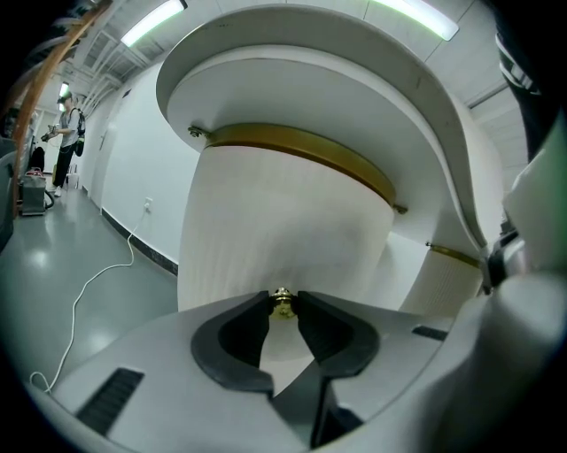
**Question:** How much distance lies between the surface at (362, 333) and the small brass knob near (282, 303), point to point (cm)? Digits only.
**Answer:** 6.7

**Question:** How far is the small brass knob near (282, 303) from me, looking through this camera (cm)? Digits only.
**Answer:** 10.0

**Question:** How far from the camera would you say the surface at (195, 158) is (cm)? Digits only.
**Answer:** 68.4

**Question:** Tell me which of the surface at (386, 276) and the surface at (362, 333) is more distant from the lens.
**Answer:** surface at (386, 276)

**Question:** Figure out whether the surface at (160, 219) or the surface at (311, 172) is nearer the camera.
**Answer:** surface at (311, 172)

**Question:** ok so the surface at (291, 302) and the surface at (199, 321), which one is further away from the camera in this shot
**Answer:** surface at (291, 302)

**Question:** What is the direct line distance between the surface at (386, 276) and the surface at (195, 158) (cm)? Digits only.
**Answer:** 129.1

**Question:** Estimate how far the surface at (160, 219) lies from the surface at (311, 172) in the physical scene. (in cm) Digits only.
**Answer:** 110.5

